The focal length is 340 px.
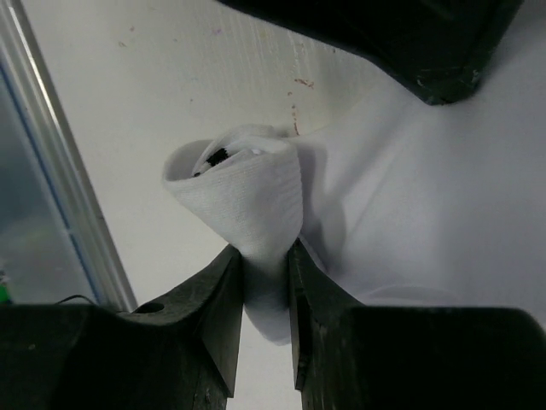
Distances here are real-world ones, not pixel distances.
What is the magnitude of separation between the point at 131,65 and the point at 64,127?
122mm

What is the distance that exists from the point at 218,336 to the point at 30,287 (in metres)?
0.62

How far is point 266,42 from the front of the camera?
13.5 cm

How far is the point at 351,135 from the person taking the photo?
0.13 m

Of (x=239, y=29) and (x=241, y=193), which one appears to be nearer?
(x=241, y=193)

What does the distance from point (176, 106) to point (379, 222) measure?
12.2cm

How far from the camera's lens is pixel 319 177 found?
14.1 centimetres

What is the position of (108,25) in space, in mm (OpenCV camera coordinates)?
(-99, -103, 193)

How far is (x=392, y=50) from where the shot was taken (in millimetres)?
76

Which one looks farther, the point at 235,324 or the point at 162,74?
the point at 162,74

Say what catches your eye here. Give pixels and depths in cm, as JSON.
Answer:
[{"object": "white sock", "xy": [247, 201], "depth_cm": 11.6}]

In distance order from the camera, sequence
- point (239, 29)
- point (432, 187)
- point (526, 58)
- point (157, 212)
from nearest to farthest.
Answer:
point (526, 58), point (432, 187), point (239, 29), point (157, 212)

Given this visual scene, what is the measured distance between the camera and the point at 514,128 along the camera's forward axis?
9.6 centimetres

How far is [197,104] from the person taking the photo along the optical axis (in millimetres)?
171

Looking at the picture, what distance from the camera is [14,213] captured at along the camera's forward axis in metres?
0.45

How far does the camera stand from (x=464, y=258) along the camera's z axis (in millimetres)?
116

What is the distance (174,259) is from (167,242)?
0.52 inches

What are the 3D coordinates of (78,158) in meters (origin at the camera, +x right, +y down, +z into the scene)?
(-0.166, -0.037, 0.275)
